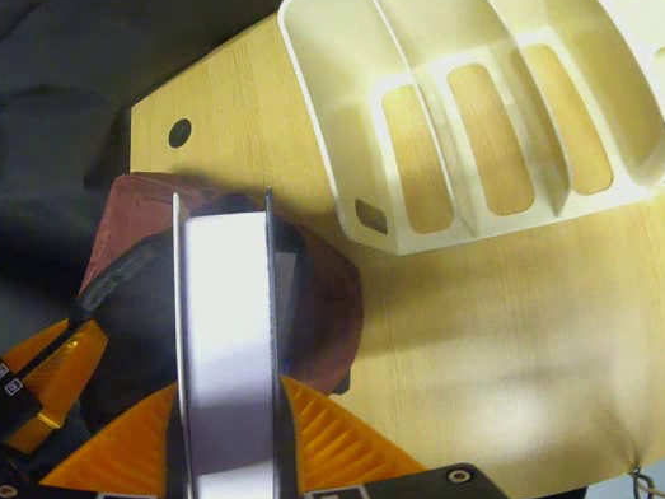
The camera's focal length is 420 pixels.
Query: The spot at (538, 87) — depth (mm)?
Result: The depth is 351 mm.
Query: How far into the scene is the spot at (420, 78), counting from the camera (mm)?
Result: Somewhere near 427 mm.
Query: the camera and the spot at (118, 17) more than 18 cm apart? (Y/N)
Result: Y
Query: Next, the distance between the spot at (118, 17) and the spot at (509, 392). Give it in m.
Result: ~0.723 m
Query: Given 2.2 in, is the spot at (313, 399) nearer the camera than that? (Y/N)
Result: N
